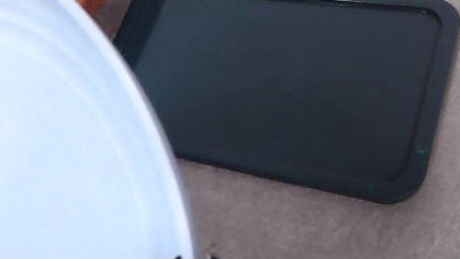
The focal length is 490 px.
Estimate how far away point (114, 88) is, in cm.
13.9
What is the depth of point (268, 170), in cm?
35.5
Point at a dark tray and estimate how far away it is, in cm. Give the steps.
Pixel: (302, 87)
Edges: (117, 37), (440, 107)
Size in pixels = sqrt((440 - 117)^2 + (107 - 37)^2) = 330 px
Real size: about 26.8 cm
Distance = focal length * real size / size in pixels = 490 * 26.8 / 330 = 39.8 cm
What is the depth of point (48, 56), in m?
0.15
